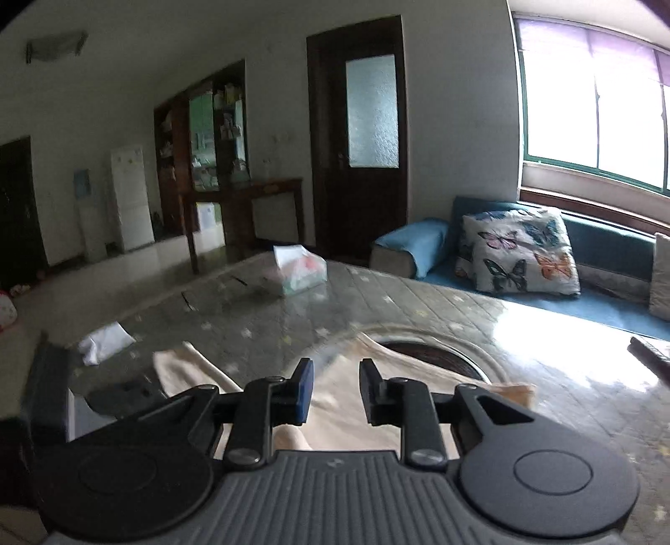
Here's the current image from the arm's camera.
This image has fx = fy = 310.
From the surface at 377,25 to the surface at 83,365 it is 2.6 m.
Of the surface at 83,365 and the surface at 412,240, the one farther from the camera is the surface at 412,240.
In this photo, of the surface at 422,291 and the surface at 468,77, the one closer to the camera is the surface at 422,291.
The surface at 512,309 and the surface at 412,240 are 1.0 m apart.
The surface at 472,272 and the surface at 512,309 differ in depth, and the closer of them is the surface at 512,309.
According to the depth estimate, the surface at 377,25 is 1.7 m from the camera.
